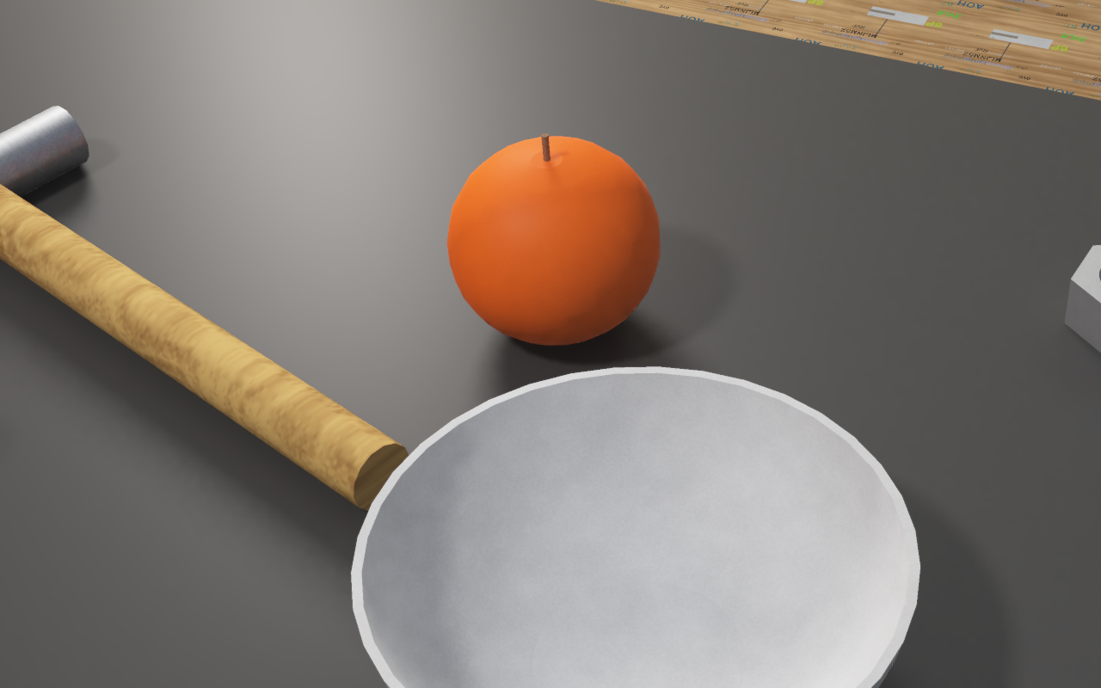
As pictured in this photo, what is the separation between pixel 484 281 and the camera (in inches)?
24.76

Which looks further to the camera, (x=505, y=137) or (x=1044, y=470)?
(x=505, y=137)

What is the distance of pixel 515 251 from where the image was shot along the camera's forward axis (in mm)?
619

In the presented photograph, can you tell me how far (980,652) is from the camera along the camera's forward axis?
1.777 feet

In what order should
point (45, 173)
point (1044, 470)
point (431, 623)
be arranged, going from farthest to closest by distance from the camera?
point (45, 173), point (1044, 470), point (431, 623)

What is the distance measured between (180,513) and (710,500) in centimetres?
18.0

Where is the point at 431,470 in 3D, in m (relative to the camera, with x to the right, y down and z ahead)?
(-0.037, 0.039, 0.556)

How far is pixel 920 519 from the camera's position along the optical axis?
585 millimetres

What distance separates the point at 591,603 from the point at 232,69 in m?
0.375

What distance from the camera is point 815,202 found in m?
0.721

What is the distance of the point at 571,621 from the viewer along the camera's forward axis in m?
0.557

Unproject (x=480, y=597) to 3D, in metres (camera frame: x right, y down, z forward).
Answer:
(-0.022, 0.078, 0.558)

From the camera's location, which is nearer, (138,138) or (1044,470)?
(1044,470)

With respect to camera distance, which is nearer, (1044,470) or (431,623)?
(431,623)

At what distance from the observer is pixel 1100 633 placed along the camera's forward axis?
0.544 metres

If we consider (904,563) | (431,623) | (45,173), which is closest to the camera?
(904,563)

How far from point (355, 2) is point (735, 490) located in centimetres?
39.6

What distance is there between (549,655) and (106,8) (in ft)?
1.564

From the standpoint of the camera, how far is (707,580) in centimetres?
56.5

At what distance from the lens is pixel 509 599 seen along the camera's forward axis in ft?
1.844

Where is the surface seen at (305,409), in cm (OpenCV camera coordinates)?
(-8.2, 2.2, 60.9)

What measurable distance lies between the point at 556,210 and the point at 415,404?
88mm

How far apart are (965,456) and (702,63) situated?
0.880ft
